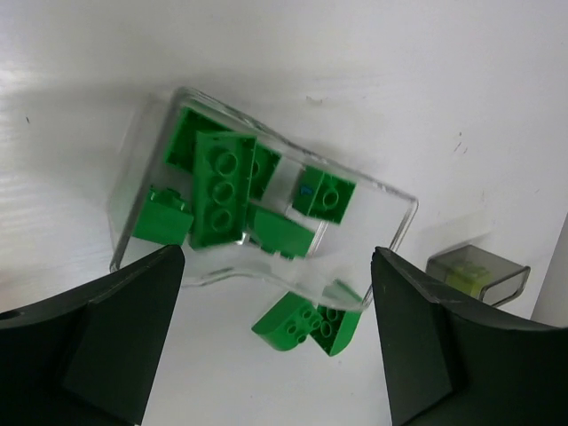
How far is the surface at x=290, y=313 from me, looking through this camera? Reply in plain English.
From the lens, the surface at x=290, y=313 is about 263 mm away.

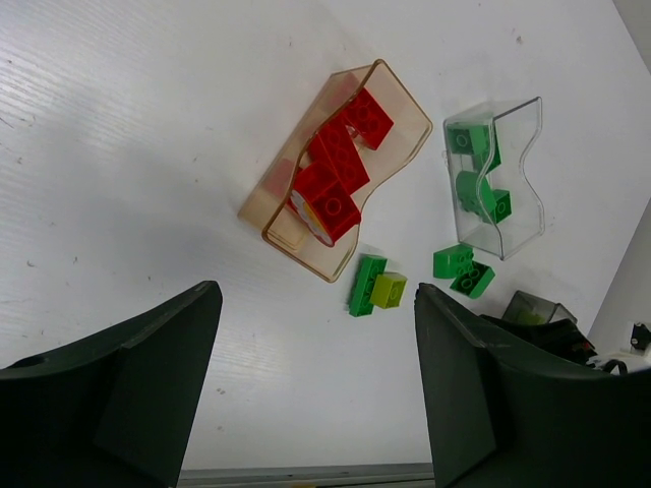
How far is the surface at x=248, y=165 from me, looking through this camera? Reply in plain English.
From the lens, the surface at x=248, y=165 is about 328 mm away.

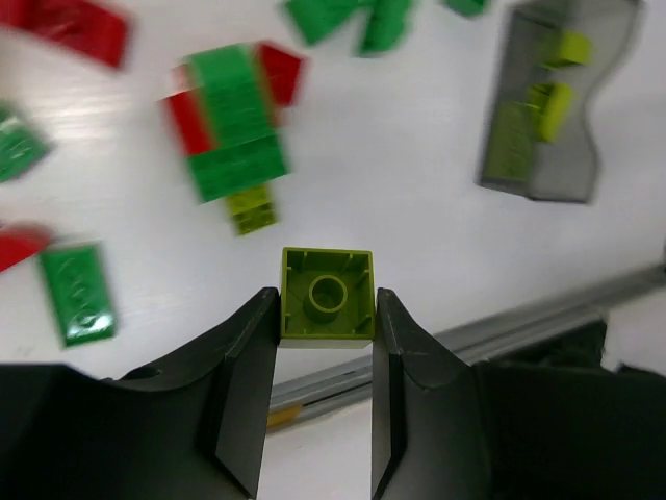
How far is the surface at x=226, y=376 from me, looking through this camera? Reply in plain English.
From the lens, the surface at x=226, y=376 is about 84 mm away.

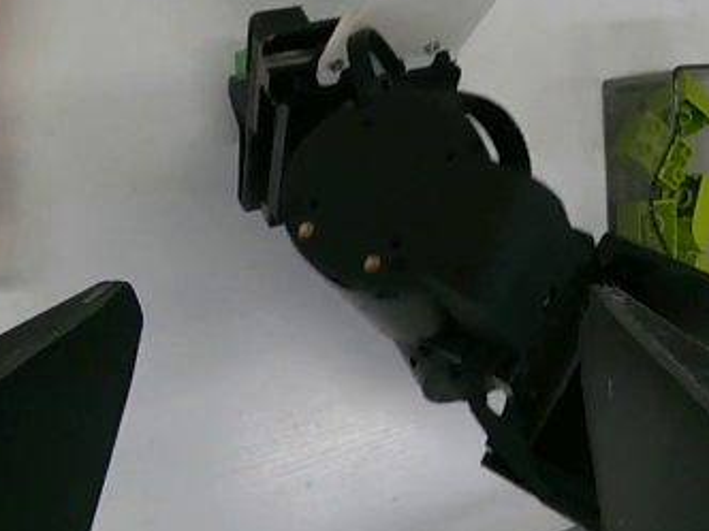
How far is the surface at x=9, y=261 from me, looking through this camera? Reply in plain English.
From the lens, the surface at x=9, y=261 is about 383 mm away.

